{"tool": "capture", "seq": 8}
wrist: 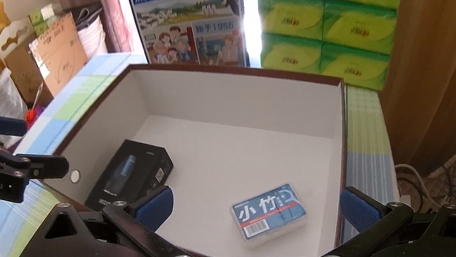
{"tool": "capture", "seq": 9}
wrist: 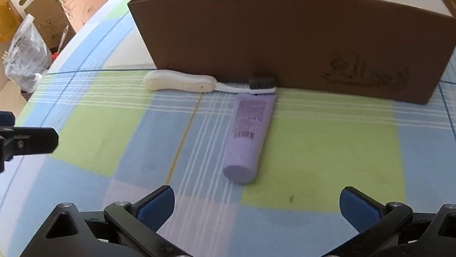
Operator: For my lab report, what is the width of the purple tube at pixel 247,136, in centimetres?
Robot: 3.5 centimetres wide.
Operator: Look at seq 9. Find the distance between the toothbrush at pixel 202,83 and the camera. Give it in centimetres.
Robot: 29.1 centimetres.
